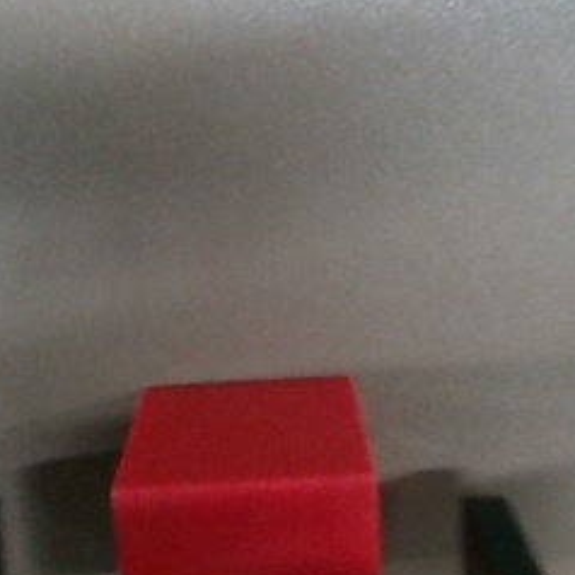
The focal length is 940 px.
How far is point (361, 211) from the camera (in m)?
0.15
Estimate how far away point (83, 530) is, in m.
0.15
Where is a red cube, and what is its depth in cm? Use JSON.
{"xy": [247, 539], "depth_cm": 12.4}
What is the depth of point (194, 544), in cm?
12.3
